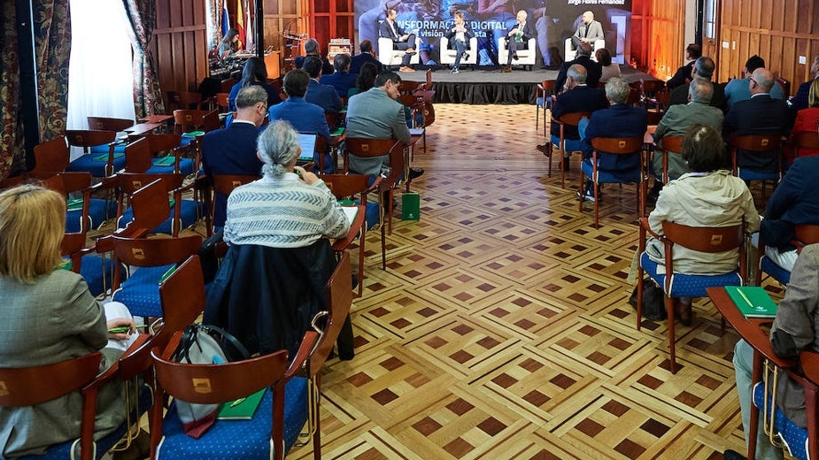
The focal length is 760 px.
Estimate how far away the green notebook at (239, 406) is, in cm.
264.7
